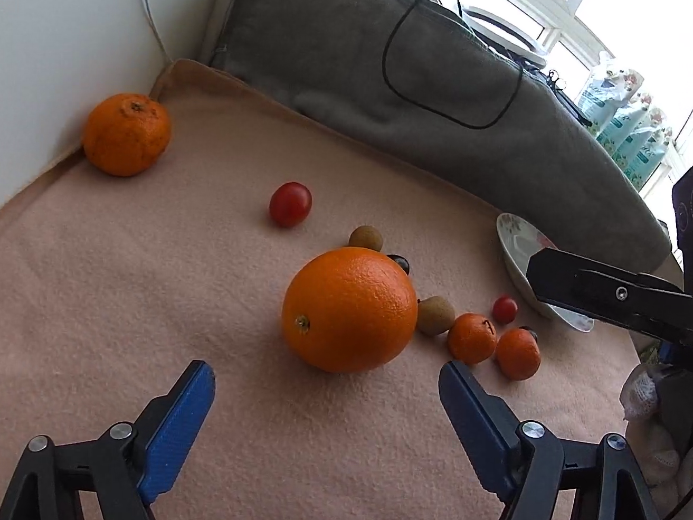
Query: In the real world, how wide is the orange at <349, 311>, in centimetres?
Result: about 6.5 centimetres
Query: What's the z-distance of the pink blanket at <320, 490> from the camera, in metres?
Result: about 0.123 metres
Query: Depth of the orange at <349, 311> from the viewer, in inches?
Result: about 5.3 inches
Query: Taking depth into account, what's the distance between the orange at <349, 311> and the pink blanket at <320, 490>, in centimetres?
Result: about 8.3 centimetres
